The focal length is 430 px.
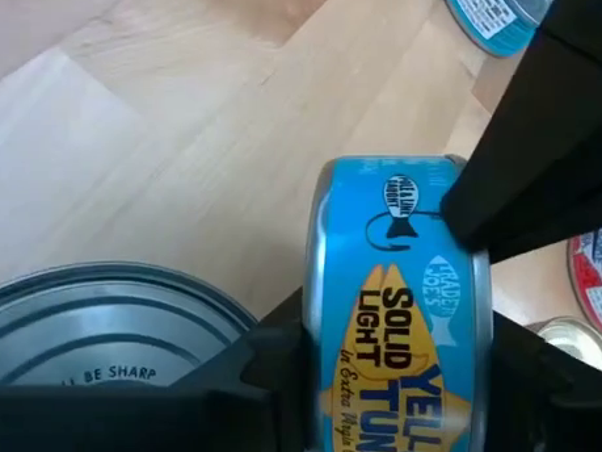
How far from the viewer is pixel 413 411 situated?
7.1 cm

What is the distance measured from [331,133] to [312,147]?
0.013m

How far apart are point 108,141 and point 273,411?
3.95 inches

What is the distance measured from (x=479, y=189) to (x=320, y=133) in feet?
0.361

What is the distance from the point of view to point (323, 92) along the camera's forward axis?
0.594 ft

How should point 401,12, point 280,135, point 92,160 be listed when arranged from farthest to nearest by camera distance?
point 401,12 → point 280,135 → point 92,160

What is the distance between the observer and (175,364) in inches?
3.73

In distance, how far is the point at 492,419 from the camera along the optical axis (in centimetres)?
6.5

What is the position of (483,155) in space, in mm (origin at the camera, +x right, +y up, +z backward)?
(30, 12, -69)

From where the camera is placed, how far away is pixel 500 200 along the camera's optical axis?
68mm

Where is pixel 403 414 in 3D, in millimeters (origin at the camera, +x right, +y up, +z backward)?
(18, -33, -72)

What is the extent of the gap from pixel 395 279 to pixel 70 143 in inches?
3.92

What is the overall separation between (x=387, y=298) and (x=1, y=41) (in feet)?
0.407

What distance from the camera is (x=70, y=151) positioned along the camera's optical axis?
12.2 cm

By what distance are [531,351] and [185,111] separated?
4.86 inches

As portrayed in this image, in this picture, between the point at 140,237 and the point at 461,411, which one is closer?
the point at 461,411

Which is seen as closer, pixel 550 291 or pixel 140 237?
pixel 140 237

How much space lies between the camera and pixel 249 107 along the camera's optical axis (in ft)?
0.520

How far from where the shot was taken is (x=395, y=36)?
0.728 feet

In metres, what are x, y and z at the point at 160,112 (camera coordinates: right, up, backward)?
(-0.045, 0.036, -0.139)

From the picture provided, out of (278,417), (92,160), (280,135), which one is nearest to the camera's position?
(278,417)

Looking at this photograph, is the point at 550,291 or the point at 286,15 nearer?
the point at 286,15

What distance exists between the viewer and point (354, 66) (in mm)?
197
